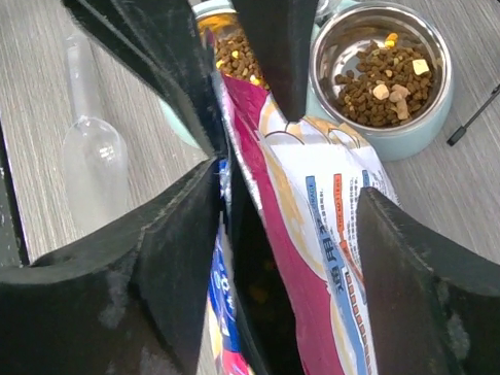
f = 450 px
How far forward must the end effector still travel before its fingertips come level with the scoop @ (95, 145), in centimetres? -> 20.9 centimetres
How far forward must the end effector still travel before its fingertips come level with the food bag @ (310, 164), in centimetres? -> 5.6 centimetres
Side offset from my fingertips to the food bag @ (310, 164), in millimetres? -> 12 millimetres right
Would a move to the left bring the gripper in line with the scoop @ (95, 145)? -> yes
